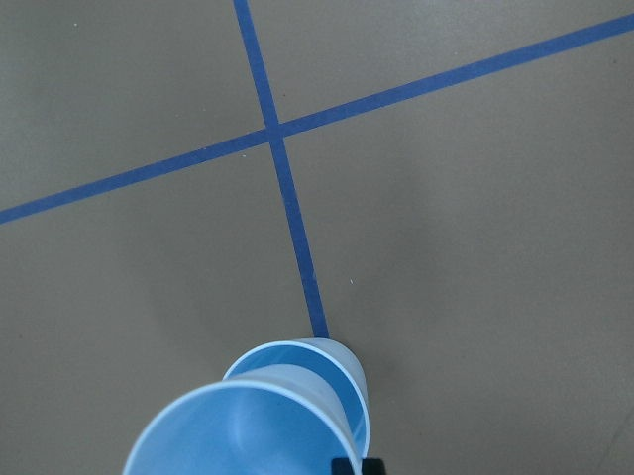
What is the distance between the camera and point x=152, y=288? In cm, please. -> 33
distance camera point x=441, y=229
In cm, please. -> 29
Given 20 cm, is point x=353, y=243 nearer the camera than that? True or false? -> False.
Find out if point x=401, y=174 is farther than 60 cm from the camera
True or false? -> False.
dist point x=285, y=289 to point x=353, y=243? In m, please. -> 0.05
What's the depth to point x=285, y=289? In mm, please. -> 307
